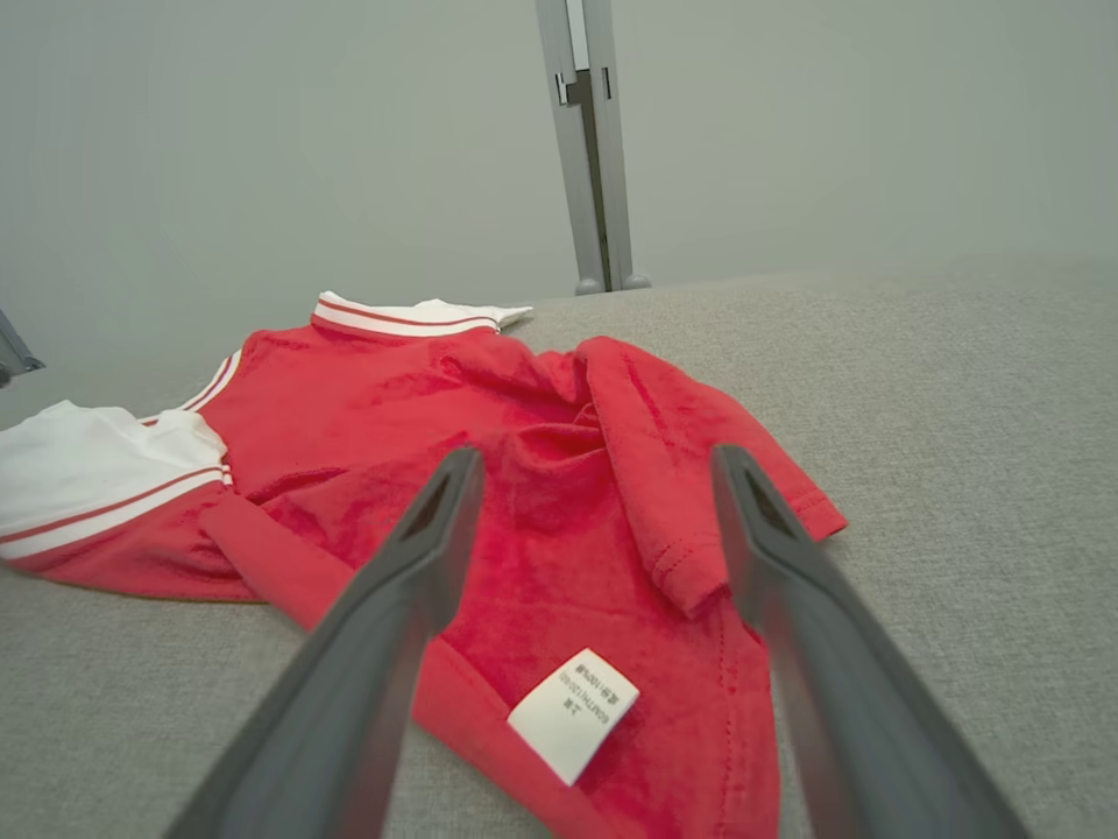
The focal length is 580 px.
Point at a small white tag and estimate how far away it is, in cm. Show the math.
Location: (573, 713)
Edges: (537, 752), (618, 671)
Apparent size = √((618 − 537)² + (752 − 671)²) = 115 px
Actual size ≈ 3.1 cm
Depth = focal length × actual size ÷ apparent size = 580 × 3.1 ÷ 115 = 15.6 cm
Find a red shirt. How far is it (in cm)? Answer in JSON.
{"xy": [577, 548], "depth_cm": 20.6}
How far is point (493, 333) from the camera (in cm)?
37.0
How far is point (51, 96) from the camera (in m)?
0.74
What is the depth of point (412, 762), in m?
0.18
